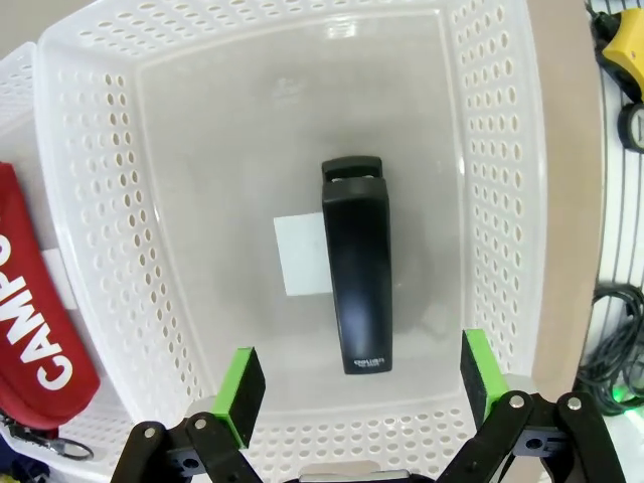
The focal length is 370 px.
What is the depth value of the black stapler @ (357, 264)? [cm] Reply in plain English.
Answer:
The black stapler @ (357, 264) lies at roughly 16.6 cm from the camera.
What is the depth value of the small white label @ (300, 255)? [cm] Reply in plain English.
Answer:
The small white label @ (300, 255) lies at roughly 21.7 cm from the camera.
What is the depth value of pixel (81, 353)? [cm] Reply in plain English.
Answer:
Pixel (81, 353) lies at roughly 24.2 cm from the camera.
